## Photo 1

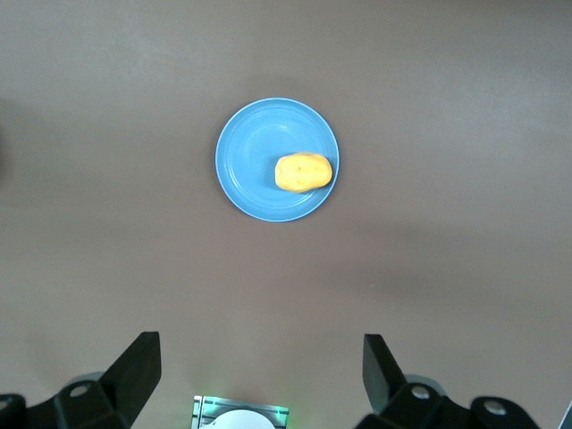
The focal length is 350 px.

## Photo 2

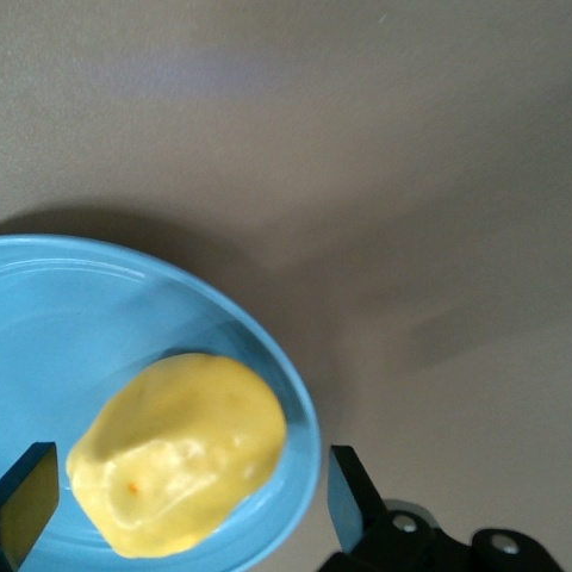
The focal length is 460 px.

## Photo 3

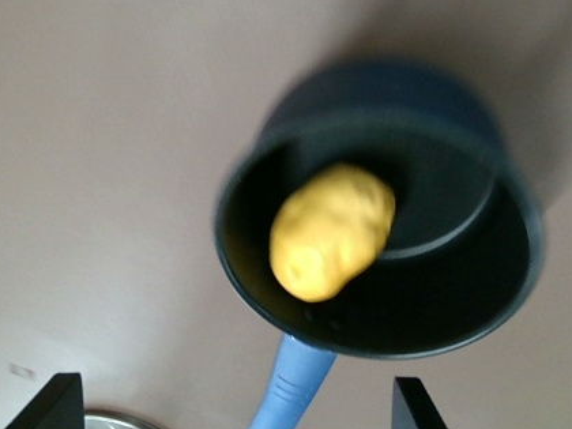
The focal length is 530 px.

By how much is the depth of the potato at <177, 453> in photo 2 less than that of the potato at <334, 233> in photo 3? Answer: 5.8 in
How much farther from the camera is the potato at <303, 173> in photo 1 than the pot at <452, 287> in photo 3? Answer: 7.9 in
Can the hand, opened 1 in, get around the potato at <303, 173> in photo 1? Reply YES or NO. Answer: NO
